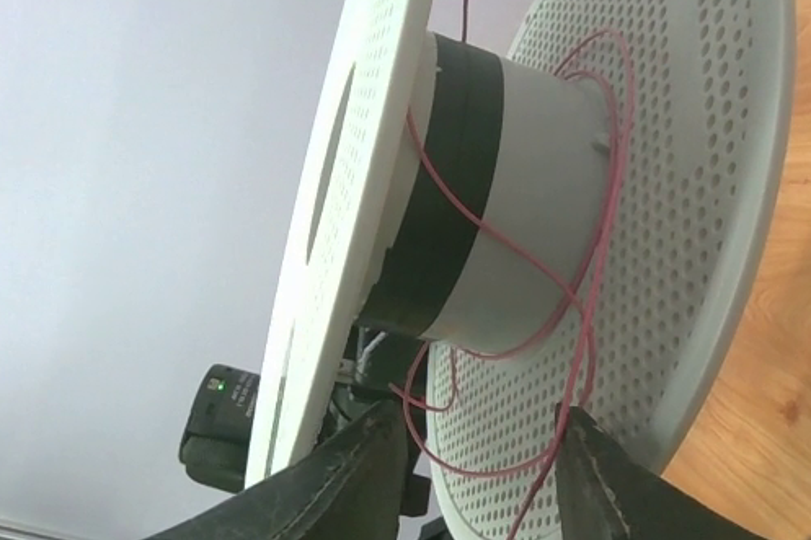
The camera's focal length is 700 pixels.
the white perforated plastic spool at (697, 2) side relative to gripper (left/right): right
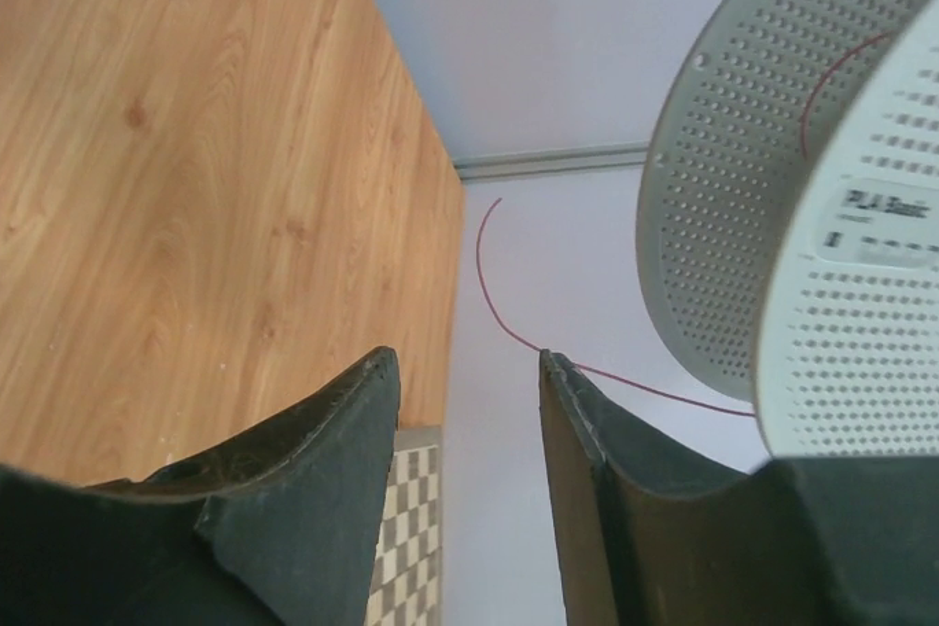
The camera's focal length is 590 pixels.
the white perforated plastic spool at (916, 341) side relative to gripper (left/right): right
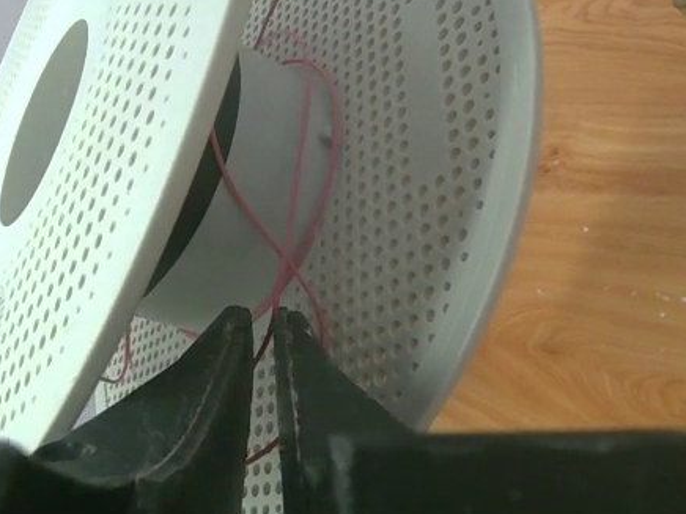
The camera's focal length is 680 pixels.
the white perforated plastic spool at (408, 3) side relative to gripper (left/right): right
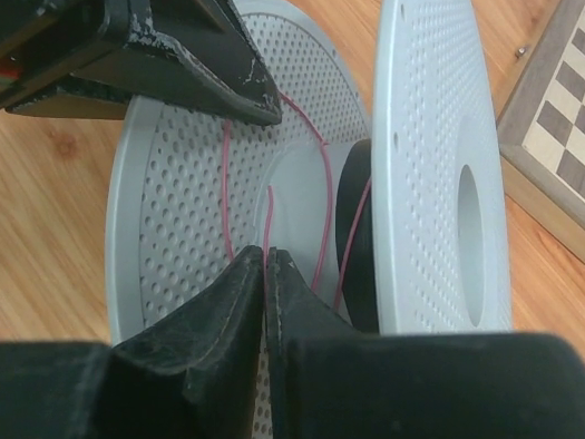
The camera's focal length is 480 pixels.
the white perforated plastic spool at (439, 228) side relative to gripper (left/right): right
